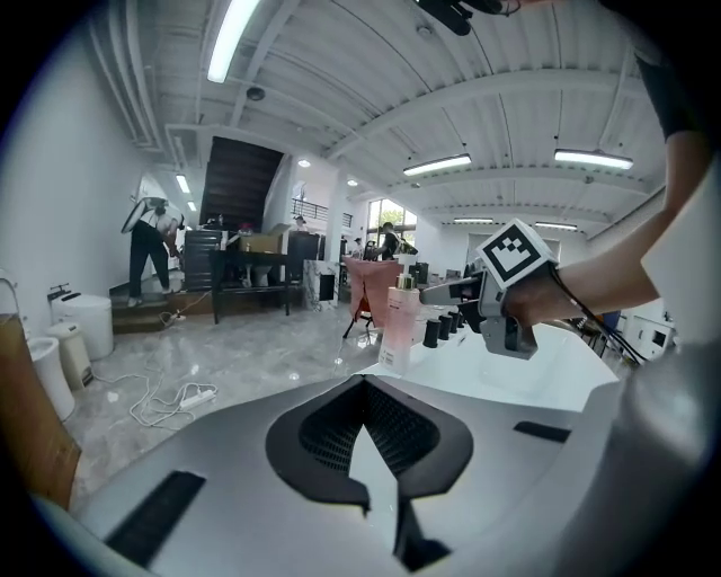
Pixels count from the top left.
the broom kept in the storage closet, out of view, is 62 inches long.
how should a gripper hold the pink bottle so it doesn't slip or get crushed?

gently but firmly, around its sides

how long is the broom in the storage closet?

62 inches

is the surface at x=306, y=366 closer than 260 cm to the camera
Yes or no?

Yes

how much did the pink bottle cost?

there's no way to tell the price from this photo.

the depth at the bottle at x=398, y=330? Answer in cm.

Approximately 36 cm

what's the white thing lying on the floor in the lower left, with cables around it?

it looks like a white power strip with its cord.

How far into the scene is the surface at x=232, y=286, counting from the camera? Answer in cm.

Approximately 206 cm

